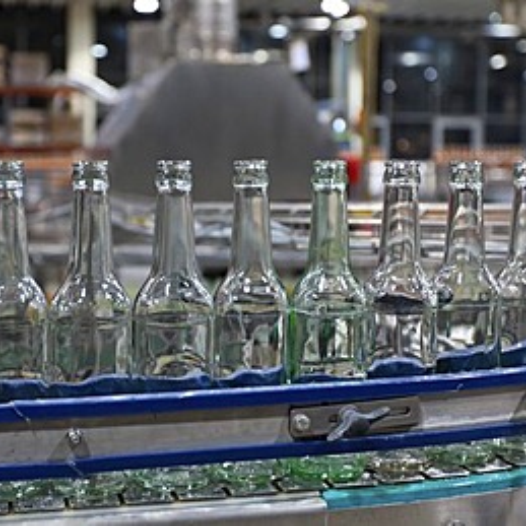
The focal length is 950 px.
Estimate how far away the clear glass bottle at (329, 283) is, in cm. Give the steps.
Edge pixels: (332, 160), (329, 380)
Actual size ≈ 17.0 cm
Size in pixels = √((332 − 329)² + (380 − 160)²) = 220 px
Depth = focal length × actual size ÷ size in pixels = 950 × 17.0 ÷ 220 = 73.4 cm
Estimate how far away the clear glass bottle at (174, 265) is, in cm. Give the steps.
Edge pixels: (173, 160), (171, 381)
Actual size ≈ 16.7 cm
Size in pixels = √((173 − 171)² + (381 − 160)²) = 221 px
Depth = focal length × actual size ÷ size in pixels = 950 × 16.7 ÷ 221 = 71.8 cm
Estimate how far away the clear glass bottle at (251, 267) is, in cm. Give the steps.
Edge pixels: (255, 159), (250, 385)
Actual size ≈ 17.4 cm
Size in pixels = √((255 − 250)² + (385 − 159)²) = 226 px
Depth = focal length × actual size ÷ size in pixels = 950 × 17.4 ÷ 226 = 73.1 cm
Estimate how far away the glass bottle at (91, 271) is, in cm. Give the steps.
Edge pixels: (94, 160), (88, 380)
Actual size ≈ 16.4 cm
Size in pixels = √((94 − 88)² + (380 − 160)²) = 220 px
Depth = focal length × actual size ÷ size in pixels = 950 × 16.4 ÷ 220 = 70.8 cm
